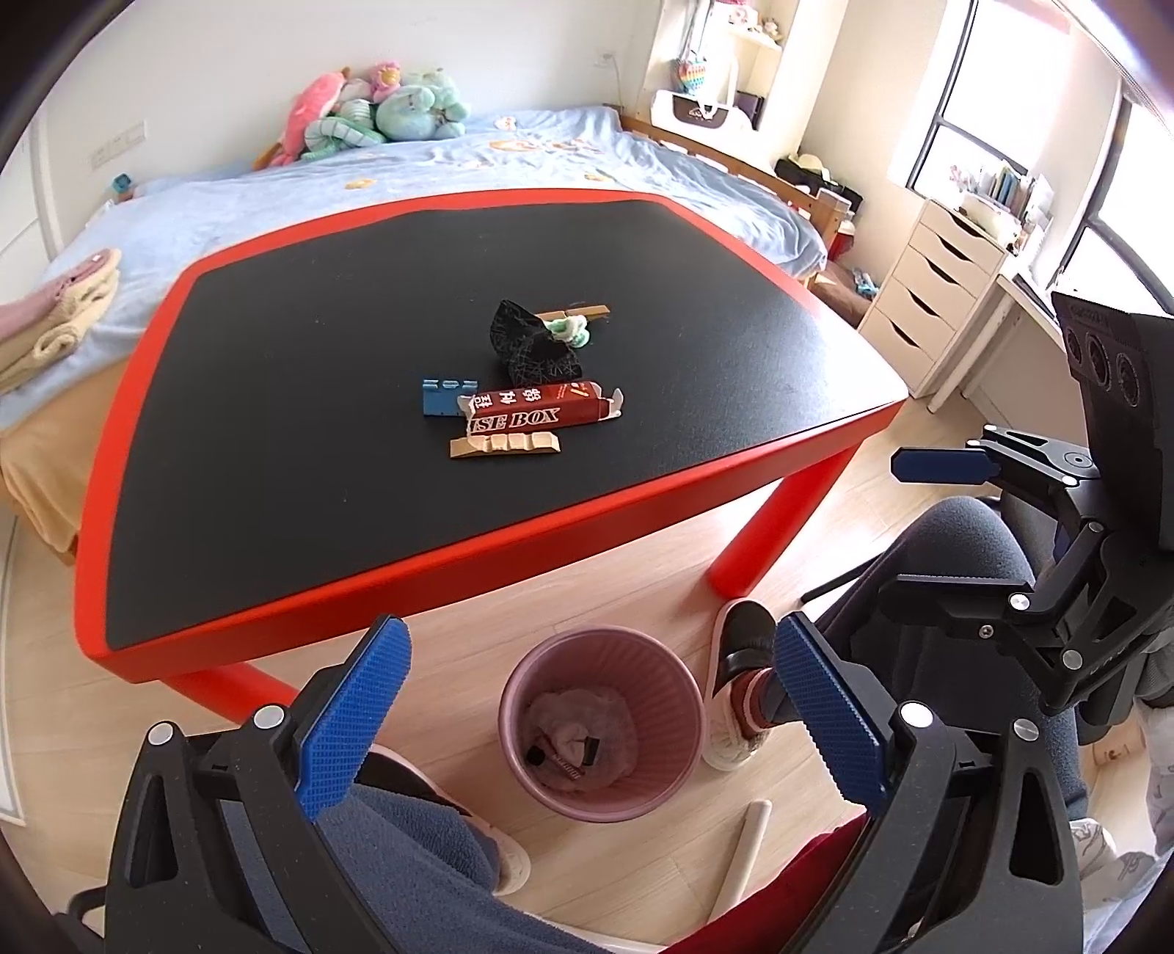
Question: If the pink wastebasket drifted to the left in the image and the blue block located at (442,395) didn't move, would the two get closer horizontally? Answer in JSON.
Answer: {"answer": "yes"}

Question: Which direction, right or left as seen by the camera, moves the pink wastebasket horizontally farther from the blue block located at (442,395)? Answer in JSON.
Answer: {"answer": "right"}

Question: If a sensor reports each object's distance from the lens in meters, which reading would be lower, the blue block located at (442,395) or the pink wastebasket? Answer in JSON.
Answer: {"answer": "the blue block"}

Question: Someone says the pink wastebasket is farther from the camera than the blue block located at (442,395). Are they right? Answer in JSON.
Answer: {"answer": "yes"}

